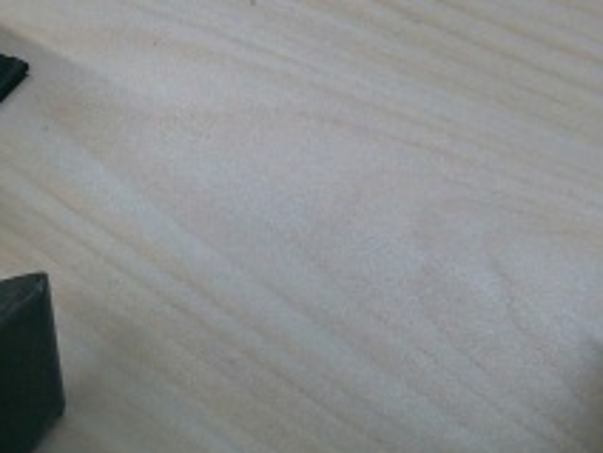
Depth of the point at (504, 343) from the viewer (centimeters)?
10.0 centimetres
Who's farther from the camera here, the point at (112, 437) or the point at (166, 98)?
the point at (166, 98)
is the point at (337, 101) closer than 7 centimetres to the camera
no
what is distance between the point at (146, 24) and the point at (166, 98)
[centimeters]
2.1 centimetres
Please tell me the depth of the point at (331, 166) as seen from the camera. [centimeters]
11.6 centimetres
I want to know how far the point at (504, 343) is from the point at (337, 101). [centimeters]
5.6 centimetres
Camera distance of the point at (12, 141) (centimeters)?
11.9 centimetres
Find the depth of the point at (146, 24). [centimeters]
13.4 centimetres
